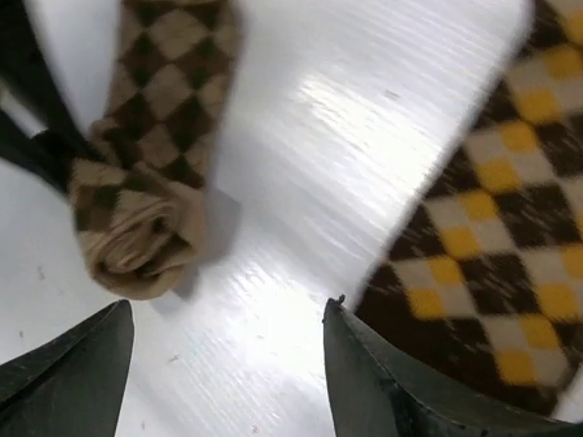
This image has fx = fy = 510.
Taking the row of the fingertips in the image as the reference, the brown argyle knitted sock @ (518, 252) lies above it.
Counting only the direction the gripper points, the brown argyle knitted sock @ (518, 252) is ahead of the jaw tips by 4.1 centimetres.
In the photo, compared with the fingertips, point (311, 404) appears lower.
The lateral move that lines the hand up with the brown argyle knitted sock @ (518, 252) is 10.7 centimetres right.
